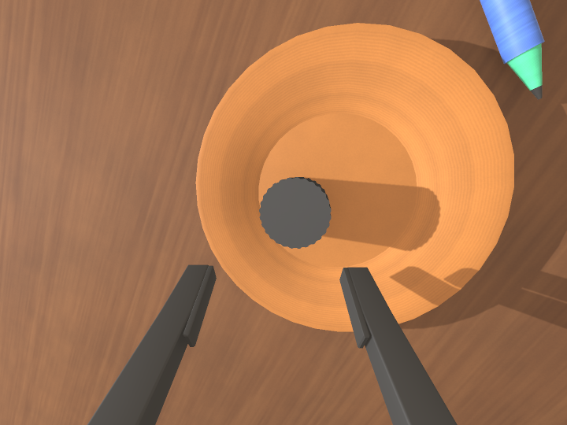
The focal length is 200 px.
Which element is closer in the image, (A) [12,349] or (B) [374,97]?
(B) [374,97]

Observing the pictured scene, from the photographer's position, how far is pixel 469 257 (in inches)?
4.39

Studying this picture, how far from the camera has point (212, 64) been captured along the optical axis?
13.4cm

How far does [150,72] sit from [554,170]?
254 mm

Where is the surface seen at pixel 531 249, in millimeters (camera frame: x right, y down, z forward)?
(146, 22, 120)

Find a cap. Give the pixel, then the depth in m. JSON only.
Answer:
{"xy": [295, 212], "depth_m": 0.105}

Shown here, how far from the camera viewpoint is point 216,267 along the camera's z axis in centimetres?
16.1

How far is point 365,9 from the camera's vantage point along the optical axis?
11.4 centimetres

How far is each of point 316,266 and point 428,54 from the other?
0.428 ft

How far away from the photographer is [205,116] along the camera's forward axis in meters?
0.14

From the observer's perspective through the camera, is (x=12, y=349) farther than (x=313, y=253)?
Yes

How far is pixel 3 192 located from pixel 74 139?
10.1 centimetres

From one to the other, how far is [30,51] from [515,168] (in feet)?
1.12

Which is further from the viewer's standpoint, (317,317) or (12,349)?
(12,349)

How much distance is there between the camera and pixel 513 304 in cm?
12.7

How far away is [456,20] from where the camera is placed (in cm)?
10.8

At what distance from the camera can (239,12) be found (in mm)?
126

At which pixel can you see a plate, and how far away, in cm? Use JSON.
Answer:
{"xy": [375, 163], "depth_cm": 12.3}

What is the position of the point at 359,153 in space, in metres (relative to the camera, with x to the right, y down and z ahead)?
(0.046, -0.036, 0.124)
